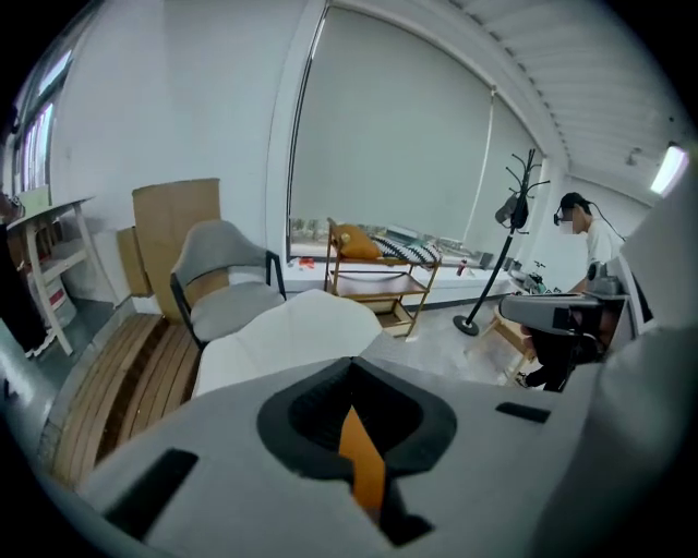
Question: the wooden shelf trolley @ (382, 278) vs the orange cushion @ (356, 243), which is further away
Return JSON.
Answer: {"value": "wooden shelf trolley"}

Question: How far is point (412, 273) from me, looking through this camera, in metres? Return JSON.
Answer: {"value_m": 1.363}

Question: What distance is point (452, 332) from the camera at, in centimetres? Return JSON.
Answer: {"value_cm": 137.0}

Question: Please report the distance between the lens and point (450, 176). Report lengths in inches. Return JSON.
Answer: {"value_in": 45.7}

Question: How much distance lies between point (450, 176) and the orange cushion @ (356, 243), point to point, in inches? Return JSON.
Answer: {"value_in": 48.4}

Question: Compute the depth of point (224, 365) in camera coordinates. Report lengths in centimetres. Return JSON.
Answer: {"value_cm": 46.6}

